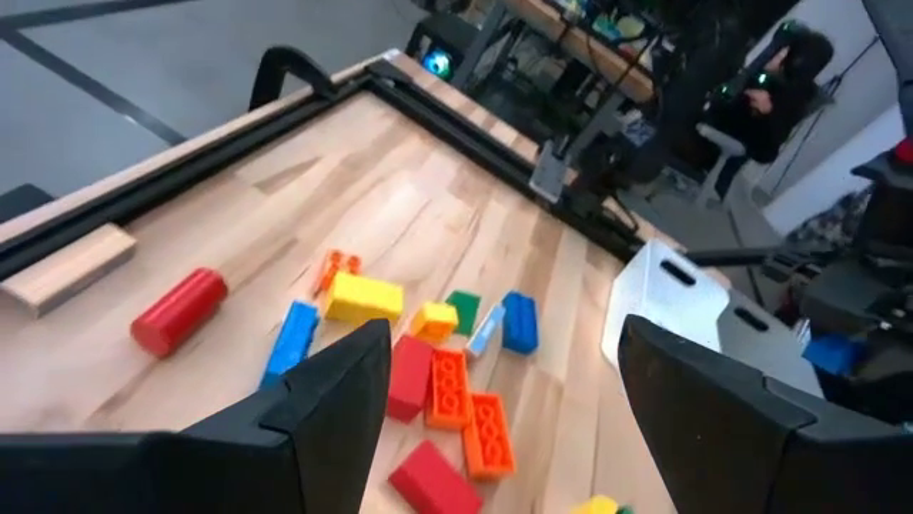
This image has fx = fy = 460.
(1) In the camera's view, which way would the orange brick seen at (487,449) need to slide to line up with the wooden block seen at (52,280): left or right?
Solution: left
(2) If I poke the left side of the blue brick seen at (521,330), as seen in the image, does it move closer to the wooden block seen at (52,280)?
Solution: no
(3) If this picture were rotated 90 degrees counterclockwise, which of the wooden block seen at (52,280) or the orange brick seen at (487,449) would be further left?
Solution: the wooden block
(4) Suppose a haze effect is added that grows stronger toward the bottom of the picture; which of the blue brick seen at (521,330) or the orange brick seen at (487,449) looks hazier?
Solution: the orange brick
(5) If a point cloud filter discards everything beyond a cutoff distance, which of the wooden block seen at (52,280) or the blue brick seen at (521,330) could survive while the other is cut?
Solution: the wooden block
